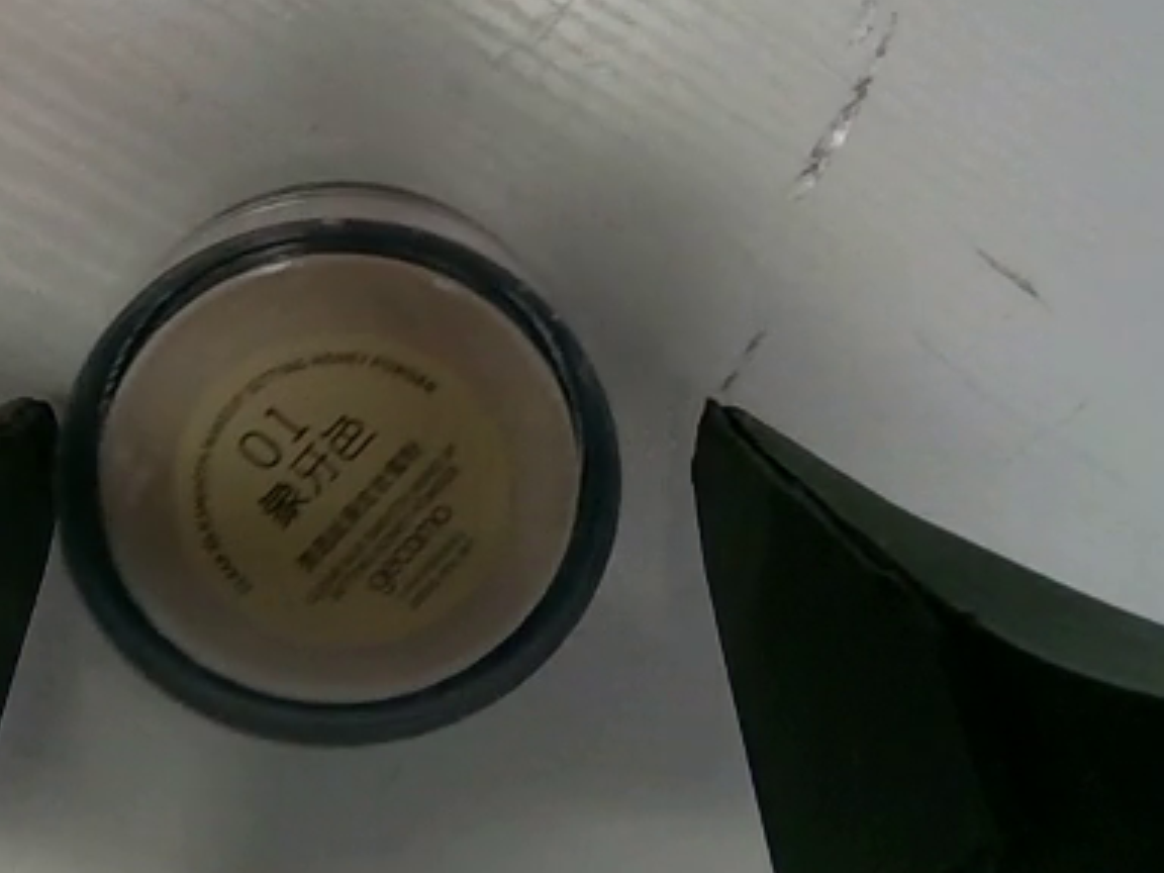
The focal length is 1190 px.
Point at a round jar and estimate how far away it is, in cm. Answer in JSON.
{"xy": [341, 453], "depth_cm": 13.0}
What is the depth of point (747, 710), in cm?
12.5
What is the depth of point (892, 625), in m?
0.09
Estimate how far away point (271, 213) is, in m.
0.13
